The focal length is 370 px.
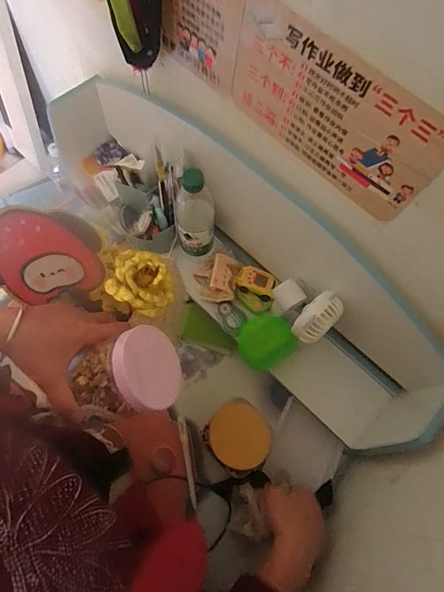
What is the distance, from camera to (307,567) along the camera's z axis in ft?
1.43

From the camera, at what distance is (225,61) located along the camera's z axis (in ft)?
1.42

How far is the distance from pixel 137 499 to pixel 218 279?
0.35m

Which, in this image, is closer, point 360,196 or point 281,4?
point 281,4

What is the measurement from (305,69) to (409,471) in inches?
19.55

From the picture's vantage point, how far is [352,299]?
0.57 m

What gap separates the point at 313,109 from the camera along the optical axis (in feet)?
1.28

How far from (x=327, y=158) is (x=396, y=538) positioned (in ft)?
1.42

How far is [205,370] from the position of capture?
71.1 cm

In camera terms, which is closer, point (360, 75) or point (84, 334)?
point (360, 75)

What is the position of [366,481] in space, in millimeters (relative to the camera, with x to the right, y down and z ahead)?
(213, 274, 562)

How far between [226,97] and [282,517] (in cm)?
54.4

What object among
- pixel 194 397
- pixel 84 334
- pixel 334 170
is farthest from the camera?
pixel 194 397

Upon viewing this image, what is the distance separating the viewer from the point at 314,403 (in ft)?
2.13

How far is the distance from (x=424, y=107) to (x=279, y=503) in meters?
0.48

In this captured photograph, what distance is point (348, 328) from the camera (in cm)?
61.7

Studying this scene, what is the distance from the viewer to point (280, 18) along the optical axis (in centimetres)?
34.5

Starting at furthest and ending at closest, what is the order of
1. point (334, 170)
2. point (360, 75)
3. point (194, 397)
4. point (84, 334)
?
point (194, 397)
point (334, 170)
point (84, 334)
point (360, 75)

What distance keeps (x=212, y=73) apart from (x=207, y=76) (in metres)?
0.01

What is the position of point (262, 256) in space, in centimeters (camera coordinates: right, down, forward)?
(7.1, -7.1, 65.4)

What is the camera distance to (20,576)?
0.23 meters

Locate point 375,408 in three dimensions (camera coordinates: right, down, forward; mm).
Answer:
(249, 182, 614)

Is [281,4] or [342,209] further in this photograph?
[342,209]
